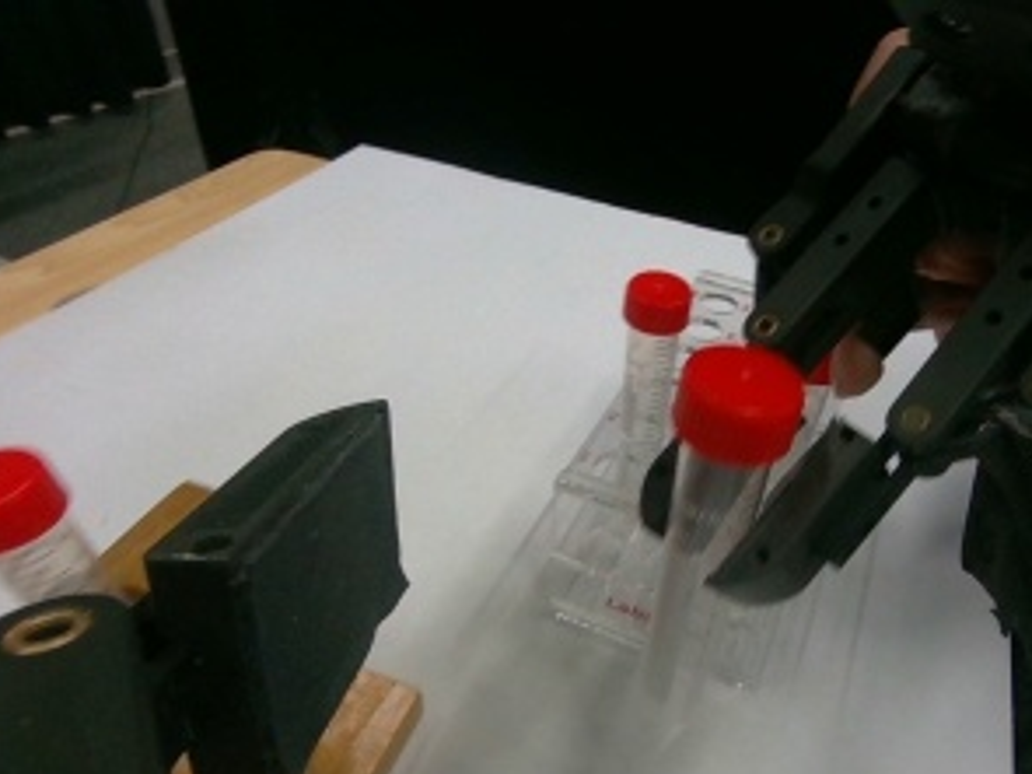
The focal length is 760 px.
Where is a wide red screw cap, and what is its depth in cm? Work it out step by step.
Position in the image: (659, 292)
Edges: (624, 302), (690, 302)
Size in pixels = 690 - 624 = 66 px
Actual size: about 2.0 cm
Distance = focal length * actual size / size in pixels = 760 * 2.0 / 66 = 23.0 cm
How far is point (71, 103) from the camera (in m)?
2.071
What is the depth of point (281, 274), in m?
0.459
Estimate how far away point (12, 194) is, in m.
1.771
